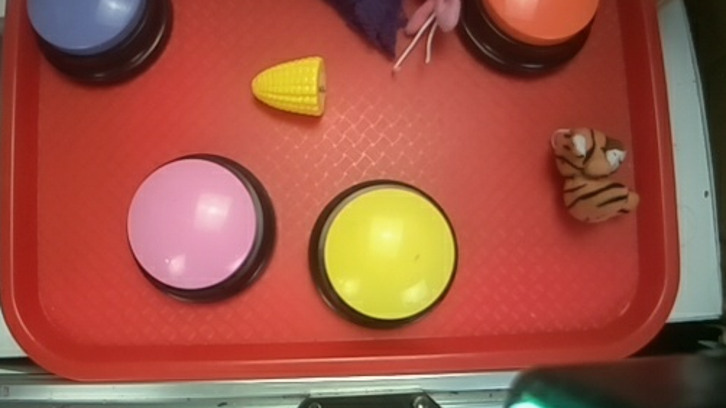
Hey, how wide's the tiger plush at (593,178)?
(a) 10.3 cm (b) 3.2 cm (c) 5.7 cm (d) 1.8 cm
b
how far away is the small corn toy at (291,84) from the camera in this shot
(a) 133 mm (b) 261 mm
b
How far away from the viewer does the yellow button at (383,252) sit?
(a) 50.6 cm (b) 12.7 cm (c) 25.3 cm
c
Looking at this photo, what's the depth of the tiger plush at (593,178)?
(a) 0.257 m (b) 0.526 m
a
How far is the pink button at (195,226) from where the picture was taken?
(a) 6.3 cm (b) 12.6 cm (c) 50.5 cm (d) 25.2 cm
d
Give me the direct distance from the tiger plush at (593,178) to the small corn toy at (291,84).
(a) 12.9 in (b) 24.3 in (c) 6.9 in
c
